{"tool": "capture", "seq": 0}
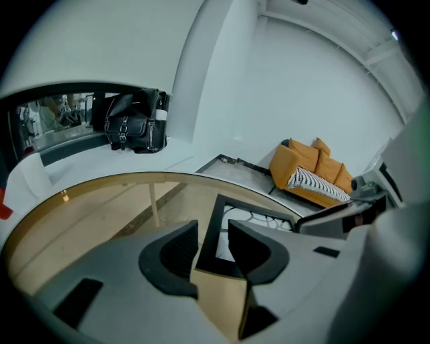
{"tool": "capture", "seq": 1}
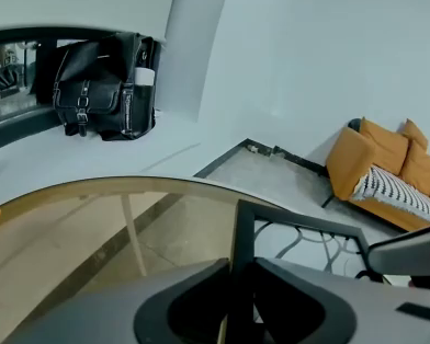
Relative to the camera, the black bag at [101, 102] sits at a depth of 36.3 cm.
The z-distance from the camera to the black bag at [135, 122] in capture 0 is 31.4 cm.
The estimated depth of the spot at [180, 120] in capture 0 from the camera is 60.5 cm.
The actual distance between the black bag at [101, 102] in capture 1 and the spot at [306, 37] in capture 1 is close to 152.2 cm.
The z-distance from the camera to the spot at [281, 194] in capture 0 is 114.0 cm.
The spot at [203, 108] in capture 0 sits 58.5 cm from the camera.
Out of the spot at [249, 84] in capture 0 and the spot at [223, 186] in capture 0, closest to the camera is the spot at [223, 186] in capture 0.
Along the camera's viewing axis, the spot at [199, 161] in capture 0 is 91.4 cm out.
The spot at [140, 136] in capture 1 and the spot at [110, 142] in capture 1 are 8.6 cm apart.
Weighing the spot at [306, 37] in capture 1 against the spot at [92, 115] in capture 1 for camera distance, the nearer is the spot at [92, 115] in capture 1.
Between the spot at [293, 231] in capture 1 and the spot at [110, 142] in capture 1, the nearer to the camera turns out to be the spot at [293, 231] in capture 1.
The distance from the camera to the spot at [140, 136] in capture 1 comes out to 47.0 cm.
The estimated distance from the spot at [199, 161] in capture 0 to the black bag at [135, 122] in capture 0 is 62.9 cm.
